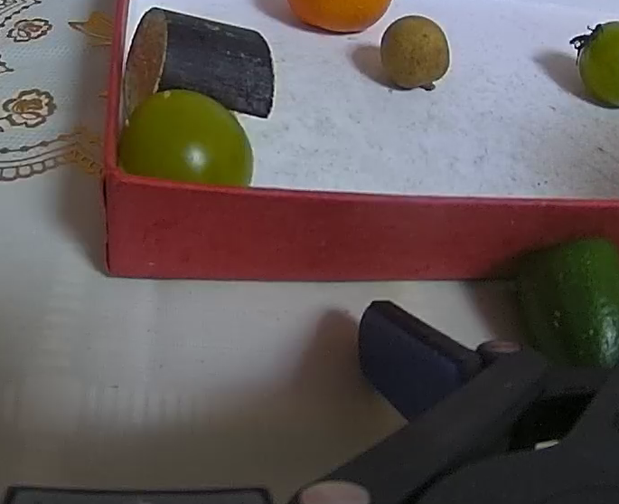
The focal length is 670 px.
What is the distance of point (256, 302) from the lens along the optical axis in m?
0.170

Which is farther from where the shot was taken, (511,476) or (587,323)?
(587,323)

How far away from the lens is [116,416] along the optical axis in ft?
0.463

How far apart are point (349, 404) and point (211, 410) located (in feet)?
0.105

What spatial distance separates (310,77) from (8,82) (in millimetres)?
111

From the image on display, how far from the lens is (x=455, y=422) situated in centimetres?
8.3

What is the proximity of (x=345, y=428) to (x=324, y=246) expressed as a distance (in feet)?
0.145

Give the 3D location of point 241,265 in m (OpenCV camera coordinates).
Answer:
(-0.017, 0.003, 0.168)

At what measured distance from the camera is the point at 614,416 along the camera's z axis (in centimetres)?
8.1

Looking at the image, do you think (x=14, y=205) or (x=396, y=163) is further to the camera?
(x=396, y=163)

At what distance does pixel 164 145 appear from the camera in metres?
0.157

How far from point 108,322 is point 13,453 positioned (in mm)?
42

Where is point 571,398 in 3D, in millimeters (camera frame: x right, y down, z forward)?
(39, 22, 93)

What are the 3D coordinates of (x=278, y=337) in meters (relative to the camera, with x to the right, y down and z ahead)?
(-0.007, 0.021, 0.165)

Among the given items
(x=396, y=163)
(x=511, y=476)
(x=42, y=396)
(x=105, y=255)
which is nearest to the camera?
(x=511, y=476)

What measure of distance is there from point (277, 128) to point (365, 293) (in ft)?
0.229

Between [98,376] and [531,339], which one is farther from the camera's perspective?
[531,339]

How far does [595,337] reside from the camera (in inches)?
6.21

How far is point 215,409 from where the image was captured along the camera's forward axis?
5.81 inches

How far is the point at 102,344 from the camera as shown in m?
0.153

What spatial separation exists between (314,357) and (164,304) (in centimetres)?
3.9

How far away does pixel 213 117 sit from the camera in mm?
165

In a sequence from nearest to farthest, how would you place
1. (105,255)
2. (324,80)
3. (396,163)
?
(105,255) < (396,163) < (324,80)
